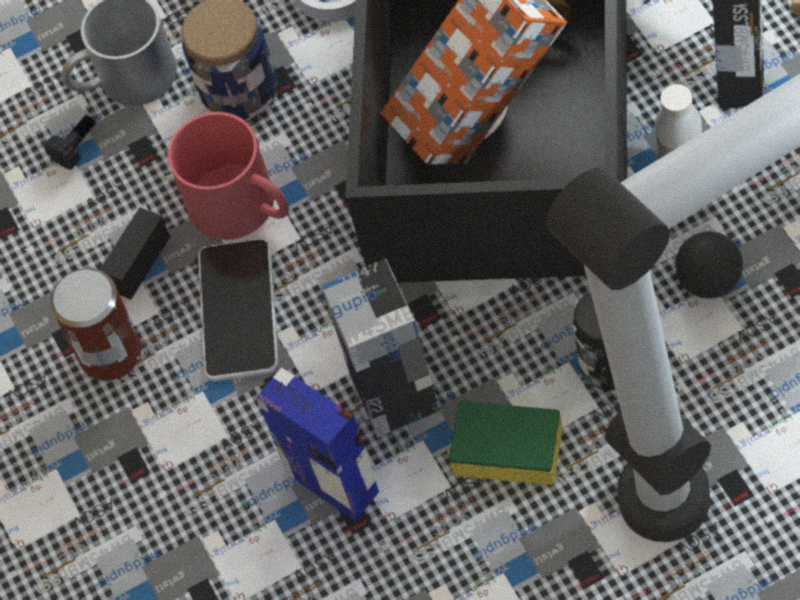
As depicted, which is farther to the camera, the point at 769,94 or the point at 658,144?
the point at 658,144

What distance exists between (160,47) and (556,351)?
538 mm

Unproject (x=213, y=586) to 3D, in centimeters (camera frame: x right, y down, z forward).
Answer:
(-17.9, 27.5, 261.9)

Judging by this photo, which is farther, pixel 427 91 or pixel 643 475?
pixel 427 91

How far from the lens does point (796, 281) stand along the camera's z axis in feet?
8.839

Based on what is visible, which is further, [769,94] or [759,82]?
[759,82]

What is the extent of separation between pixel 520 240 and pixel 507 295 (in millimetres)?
81

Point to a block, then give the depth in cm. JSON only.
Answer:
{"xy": [136, 251], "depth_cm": 276.4}

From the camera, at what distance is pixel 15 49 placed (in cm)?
296.1

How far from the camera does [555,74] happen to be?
2847 mm

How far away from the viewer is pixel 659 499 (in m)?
2.534

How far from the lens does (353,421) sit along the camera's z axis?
8.217 feet

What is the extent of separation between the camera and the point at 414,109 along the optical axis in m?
2.724

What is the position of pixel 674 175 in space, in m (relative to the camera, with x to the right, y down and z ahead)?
(0.216, -0.098, 2.140)

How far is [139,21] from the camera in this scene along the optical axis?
2905mm

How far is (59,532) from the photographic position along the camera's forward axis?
8.758ft

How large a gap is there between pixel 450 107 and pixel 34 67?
1.684ft

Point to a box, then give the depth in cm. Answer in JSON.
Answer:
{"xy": [470, 75], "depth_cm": 268.1}

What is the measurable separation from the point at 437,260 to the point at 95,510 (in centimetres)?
41.8
